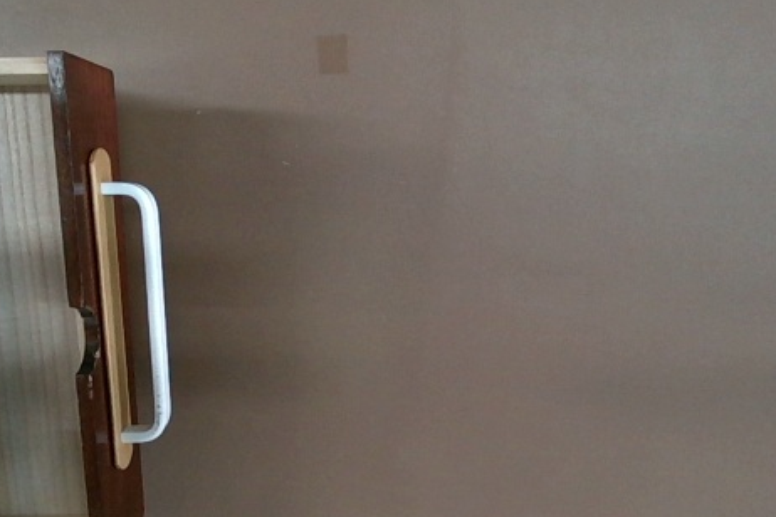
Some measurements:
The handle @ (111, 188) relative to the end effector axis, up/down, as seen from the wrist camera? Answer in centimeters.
7.9cm up.
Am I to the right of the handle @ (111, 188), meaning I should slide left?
Yes.
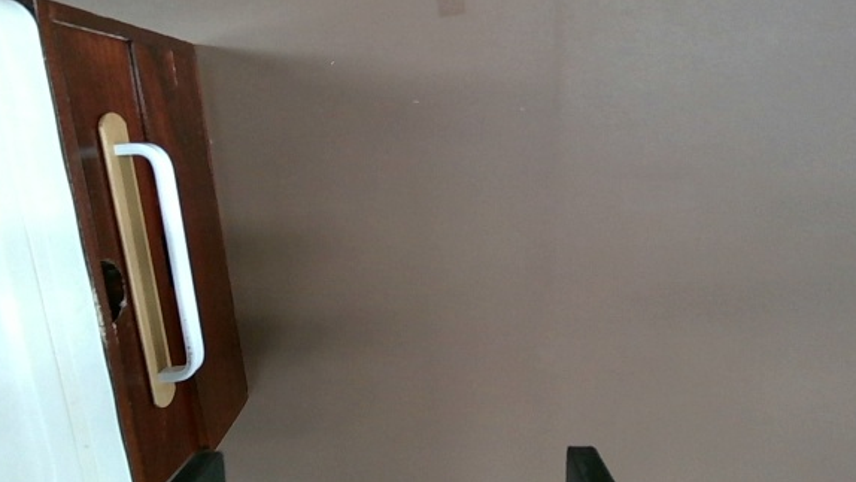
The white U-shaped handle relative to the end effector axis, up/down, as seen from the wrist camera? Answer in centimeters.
6.2cm up.
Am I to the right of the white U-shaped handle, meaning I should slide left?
Yes.
